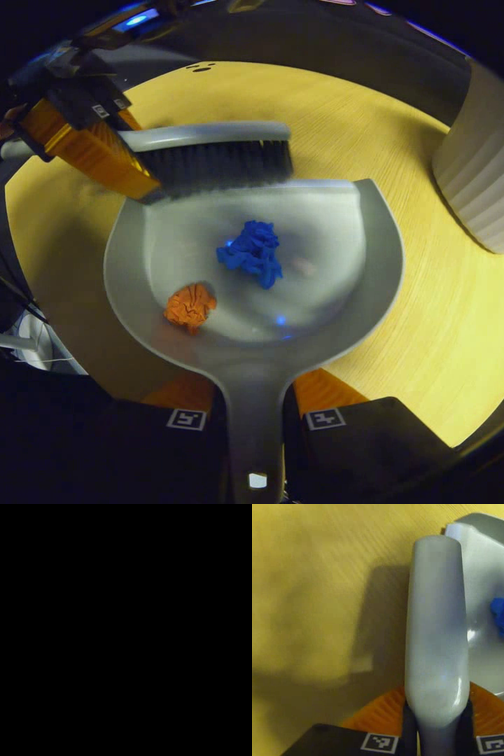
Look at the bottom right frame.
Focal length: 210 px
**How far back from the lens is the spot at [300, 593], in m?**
0.185 m

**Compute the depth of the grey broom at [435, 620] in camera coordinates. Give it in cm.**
11.5 cm

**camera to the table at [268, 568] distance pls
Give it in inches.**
7.4 in

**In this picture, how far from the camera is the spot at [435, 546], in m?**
0.124 m

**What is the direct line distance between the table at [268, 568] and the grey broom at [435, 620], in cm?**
17.8 cm

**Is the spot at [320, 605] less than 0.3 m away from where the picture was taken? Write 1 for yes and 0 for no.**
1

